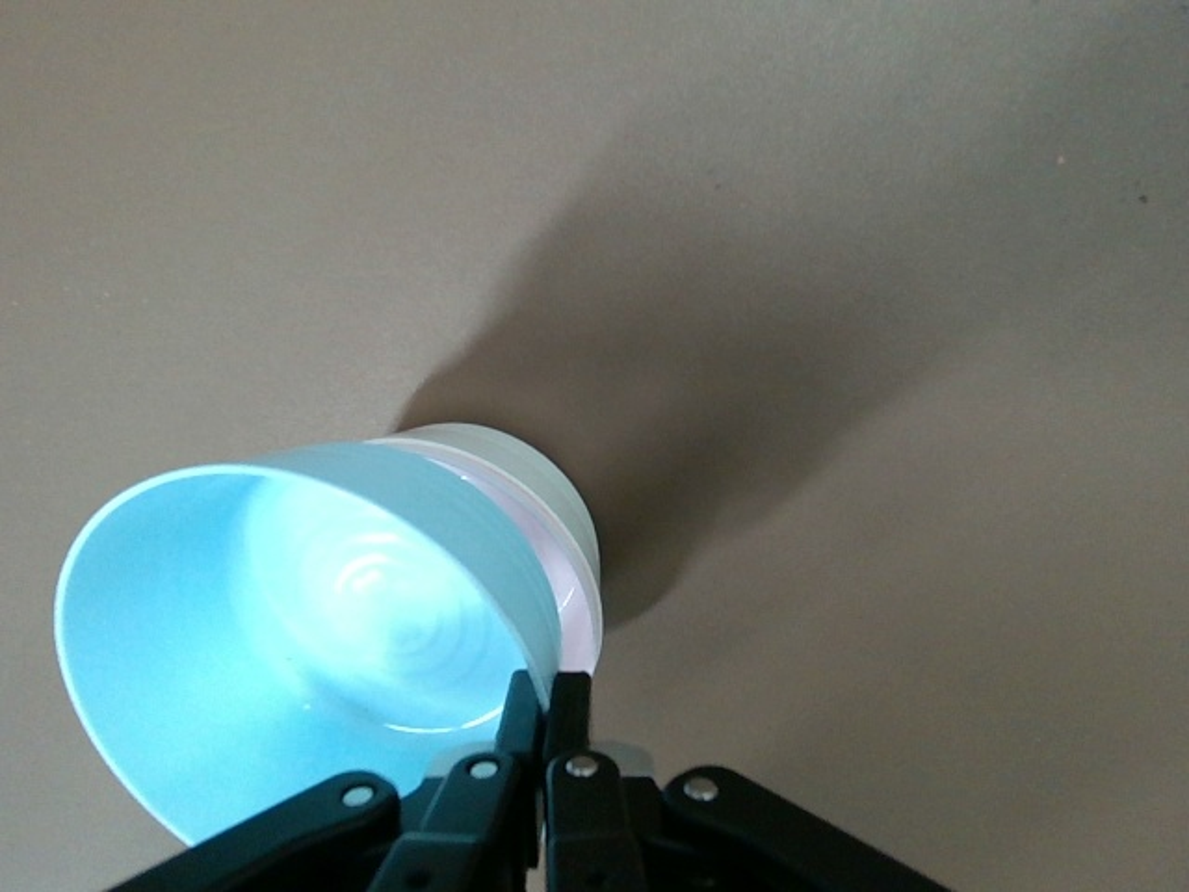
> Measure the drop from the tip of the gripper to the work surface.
10.0 centimeters
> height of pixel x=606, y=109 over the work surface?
0.0 centimeters
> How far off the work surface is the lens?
23.0 centimeters
